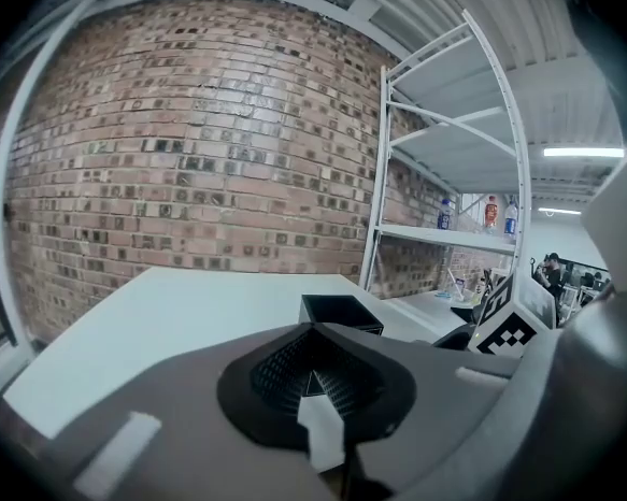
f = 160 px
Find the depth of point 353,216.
Its depth is about 76.1 cm.

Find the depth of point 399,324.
Its depth is about 38.0 cm.

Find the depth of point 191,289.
Its depth is about 40.6 cm.

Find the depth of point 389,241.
Its depth is about 88.7 cm.

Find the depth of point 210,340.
Its depth is about 24.6 cm.

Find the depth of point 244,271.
Its depth is about 61.5 cm.

